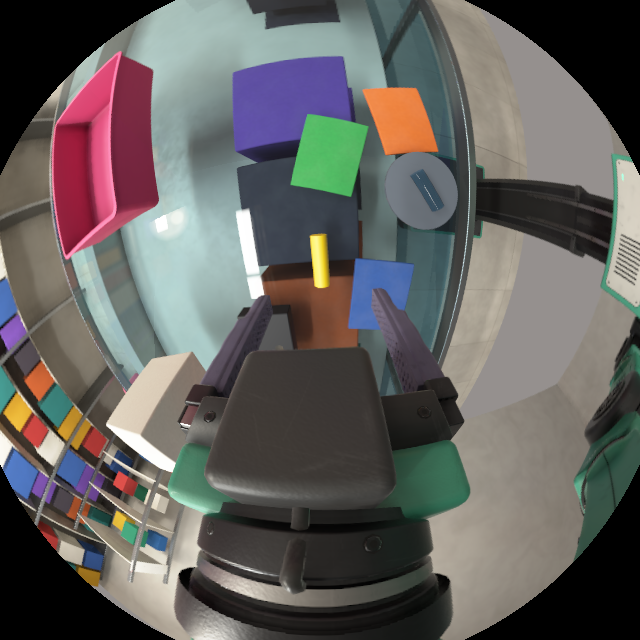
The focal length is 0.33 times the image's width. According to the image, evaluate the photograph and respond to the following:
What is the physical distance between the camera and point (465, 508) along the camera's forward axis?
1.173 metres

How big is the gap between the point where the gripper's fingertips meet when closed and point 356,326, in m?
0.222

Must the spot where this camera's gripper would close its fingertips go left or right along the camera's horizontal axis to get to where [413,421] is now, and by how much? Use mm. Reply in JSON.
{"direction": "right", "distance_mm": 26}

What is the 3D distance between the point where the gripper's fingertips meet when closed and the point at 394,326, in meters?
0.071

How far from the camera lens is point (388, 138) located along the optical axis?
21.3cm

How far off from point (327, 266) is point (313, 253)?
0.096ft

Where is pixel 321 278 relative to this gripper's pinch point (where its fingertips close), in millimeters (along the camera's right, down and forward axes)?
(1, -47, 146)

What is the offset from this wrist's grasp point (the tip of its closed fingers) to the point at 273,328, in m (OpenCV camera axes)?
(-0.079, 0.030, 0.181)

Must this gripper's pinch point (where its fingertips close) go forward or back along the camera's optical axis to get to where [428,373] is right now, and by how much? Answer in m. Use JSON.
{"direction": "back", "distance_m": 0.089}

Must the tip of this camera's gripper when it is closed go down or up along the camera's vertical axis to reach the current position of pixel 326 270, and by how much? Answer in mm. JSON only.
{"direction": "up", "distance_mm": 59}

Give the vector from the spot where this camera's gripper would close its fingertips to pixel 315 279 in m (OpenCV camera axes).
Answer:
(-0.008, -0.047, 0.152)

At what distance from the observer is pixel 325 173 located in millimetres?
250

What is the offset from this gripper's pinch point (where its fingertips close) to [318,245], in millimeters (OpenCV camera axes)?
(-3, -90, 120)

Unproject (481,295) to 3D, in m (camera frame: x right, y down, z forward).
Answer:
(1.201, -0.182, 1.247)

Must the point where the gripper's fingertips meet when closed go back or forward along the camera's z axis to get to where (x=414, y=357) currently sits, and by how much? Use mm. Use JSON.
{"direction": "back", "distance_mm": 79}

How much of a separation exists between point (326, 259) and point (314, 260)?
0.018 metres

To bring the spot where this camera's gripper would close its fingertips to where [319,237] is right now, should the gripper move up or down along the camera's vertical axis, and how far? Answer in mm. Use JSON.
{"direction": "up", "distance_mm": 100}

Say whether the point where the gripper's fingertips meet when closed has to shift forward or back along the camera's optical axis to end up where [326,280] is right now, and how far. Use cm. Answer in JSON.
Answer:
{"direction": "forward", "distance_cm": 15.0}

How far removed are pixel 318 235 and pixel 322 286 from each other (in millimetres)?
78

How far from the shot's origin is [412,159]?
8.49 inches
